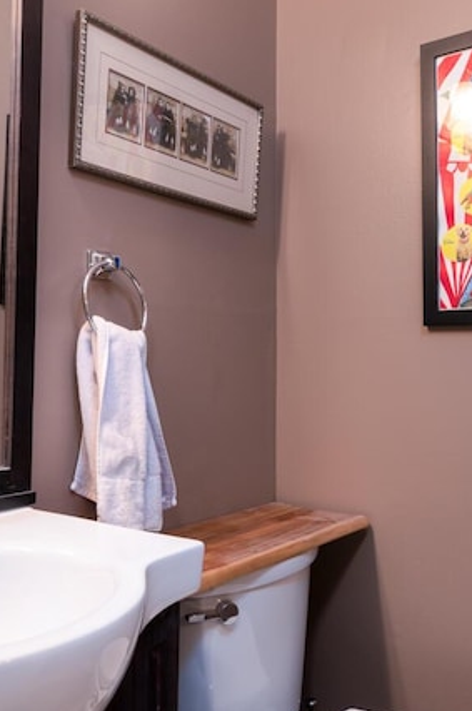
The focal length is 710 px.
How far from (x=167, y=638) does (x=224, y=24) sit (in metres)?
1.26

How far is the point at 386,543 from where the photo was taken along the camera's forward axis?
151 cm

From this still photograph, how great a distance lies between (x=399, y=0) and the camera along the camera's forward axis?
1.52 meters

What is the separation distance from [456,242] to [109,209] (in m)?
0.68

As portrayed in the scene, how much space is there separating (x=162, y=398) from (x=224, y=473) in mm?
251

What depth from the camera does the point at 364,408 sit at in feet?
5.09

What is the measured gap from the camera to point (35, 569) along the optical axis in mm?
861

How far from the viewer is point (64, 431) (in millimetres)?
1197

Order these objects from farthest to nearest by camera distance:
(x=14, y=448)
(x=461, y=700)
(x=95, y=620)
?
(x=461, y=700) > (x=14, y=448) > (x=95, y=620)

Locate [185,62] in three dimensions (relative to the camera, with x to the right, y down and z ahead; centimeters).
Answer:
(-10, -59, 143)

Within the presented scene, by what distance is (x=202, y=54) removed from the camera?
149 cm

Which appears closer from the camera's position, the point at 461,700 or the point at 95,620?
the point at 95,620

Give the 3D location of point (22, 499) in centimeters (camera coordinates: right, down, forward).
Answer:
(-32, 22, 109)

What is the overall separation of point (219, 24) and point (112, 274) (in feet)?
2.12

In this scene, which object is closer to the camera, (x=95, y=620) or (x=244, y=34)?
(x=95, y=620)

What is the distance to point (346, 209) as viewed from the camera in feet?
5.23

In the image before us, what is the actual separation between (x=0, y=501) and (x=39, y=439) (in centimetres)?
13

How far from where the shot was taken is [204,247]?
149cm

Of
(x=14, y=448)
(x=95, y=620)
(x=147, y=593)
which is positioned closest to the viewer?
(x=95, y=620)

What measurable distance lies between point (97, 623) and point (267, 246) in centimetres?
118

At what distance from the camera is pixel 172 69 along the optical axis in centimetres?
138

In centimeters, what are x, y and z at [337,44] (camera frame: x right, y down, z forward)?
(23, -71, 161)

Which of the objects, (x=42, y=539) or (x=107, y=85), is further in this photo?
(x=107, y=85)
